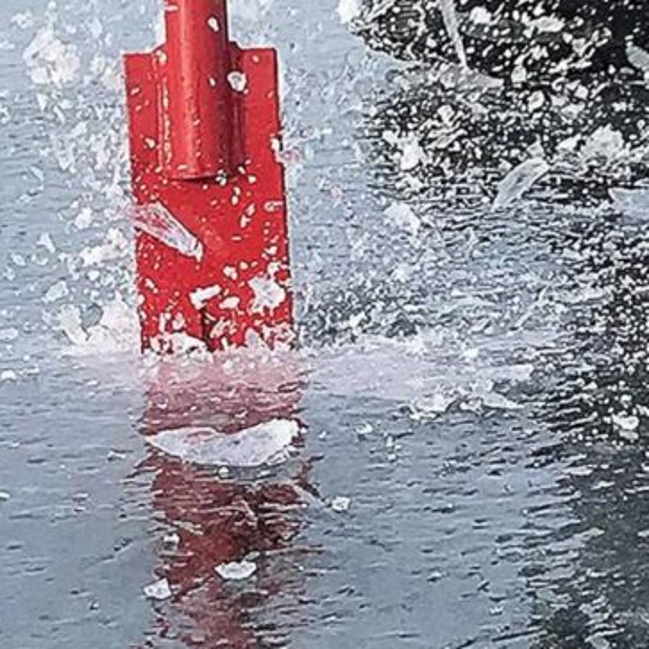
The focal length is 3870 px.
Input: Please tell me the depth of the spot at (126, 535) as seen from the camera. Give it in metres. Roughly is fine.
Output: 1.4
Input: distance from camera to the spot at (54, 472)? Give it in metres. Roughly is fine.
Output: 1.5
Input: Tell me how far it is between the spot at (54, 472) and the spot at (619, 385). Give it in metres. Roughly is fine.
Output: 0.2
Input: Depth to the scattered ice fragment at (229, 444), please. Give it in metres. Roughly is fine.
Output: 1.5
